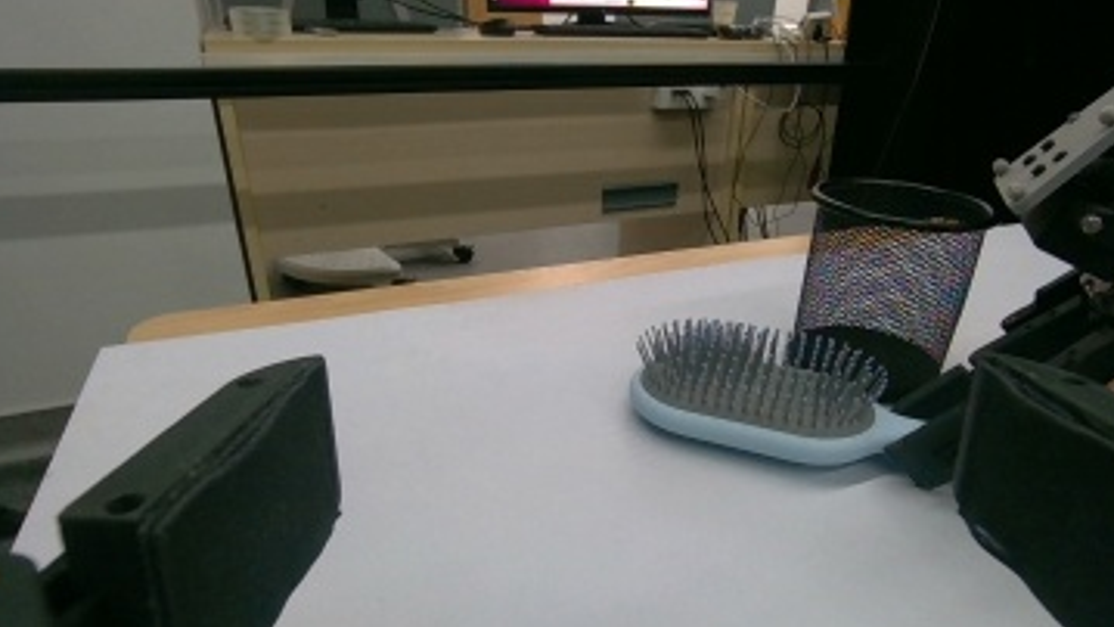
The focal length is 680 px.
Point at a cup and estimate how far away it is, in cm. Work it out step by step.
Pixel: (898, 231)
Edge pixels: (807, 268), (961, 307)
Apparent size = sqrt((961 - 807)^2 + (307 - 268)^2) = 159 px
True size: about 7.7 cm
Distance from the camera = focal length * true size / apparent size = 680 * 7.7 / 159 = 32.9 cm
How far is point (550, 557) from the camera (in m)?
0.25
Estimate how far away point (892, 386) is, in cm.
35.0
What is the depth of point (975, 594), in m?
0.23
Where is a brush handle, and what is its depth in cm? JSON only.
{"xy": [811, 451], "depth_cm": 29.2}
